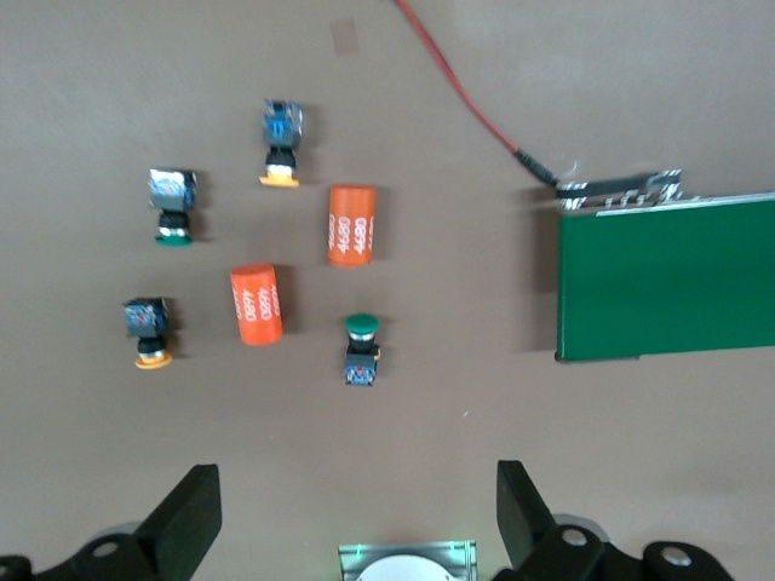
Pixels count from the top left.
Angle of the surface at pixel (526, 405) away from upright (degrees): 90
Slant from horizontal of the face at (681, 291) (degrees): 2
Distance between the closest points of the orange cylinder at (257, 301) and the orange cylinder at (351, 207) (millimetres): 62
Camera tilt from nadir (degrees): 20
